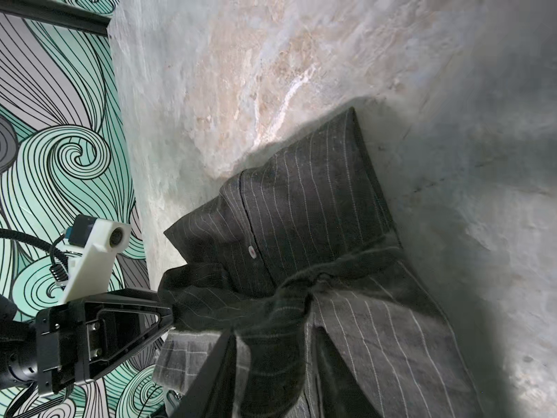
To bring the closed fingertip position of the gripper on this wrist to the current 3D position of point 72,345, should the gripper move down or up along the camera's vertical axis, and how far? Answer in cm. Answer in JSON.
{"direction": "down", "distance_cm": 6.0}

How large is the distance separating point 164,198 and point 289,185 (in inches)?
13.06

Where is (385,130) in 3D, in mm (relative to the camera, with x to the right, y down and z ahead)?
(63, -43, 140)

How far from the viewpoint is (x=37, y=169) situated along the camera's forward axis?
0.482 m

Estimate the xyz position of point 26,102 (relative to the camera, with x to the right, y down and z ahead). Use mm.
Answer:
(-512, -203, 457)

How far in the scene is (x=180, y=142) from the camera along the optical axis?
33.6 cm

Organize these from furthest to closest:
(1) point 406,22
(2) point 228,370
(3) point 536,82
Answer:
(1) point 406,22, (3) point 536,82, (2) point 228,370

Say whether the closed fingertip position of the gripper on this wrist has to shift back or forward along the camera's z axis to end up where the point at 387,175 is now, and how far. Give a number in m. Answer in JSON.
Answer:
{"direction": "forward", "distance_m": 0.049}

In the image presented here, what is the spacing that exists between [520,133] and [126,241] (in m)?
0.336

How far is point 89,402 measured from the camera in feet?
2.031

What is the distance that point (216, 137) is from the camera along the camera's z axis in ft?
0.877

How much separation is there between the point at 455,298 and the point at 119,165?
2.287 feet

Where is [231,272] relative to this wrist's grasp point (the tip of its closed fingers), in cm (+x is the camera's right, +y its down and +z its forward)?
(-4.6, 1.5, 15.8)

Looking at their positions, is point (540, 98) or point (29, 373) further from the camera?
point (29, 373)

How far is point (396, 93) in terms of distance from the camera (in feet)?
0.433

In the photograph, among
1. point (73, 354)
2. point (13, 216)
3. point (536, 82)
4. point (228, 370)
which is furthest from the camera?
point (13, 216)

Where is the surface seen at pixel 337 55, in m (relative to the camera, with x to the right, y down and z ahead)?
(0.038, -0.092, 0.151)

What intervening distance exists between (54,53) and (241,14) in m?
0.539

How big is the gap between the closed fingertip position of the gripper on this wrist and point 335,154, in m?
0.105

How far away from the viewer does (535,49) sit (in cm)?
9.5

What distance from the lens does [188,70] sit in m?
0.284

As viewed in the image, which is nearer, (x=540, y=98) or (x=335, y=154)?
(x=540, y=98)

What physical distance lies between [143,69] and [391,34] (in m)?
0.407

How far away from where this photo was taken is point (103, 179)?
0.568 meters

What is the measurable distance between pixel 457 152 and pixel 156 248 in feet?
1.807

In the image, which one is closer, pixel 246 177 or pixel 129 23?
pixel 246 177

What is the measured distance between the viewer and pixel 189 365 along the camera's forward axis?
7.1 cm
